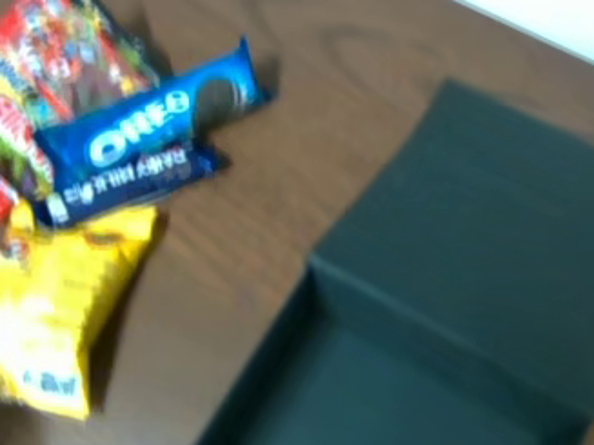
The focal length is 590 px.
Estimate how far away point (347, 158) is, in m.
0.486
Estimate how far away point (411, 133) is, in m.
0.496
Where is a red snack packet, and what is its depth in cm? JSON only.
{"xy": [51, 64], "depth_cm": 44.4}
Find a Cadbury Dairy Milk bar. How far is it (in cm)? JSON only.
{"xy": [202, 98], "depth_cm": 45.1}
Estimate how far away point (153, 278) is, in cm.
44.8
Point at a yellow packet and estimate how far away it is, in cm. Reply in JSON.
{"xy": [57, 271], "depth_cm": 41.0}
